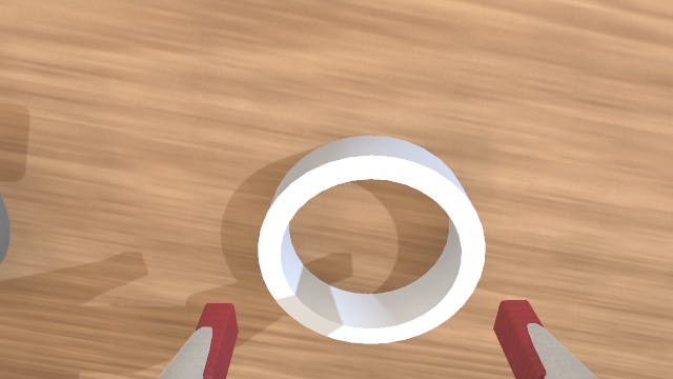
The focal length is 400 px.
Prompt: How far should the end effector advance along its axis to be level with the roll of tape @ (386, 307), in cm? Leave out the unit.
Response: 4.7

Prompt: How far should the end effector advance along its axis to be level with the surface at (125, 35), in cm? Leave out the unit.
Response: 7.0

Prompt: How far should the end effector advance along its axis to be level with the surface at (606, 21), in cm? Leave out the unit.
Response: 6.1

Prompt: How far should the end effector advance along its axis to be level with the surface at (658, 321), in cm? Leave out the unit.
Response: 5.0

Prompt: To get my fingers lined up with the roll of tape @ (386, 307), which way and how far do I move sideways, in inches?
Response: 0.6 right

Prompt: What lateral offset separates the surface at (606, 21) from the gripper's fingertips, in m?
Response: 0.090 right

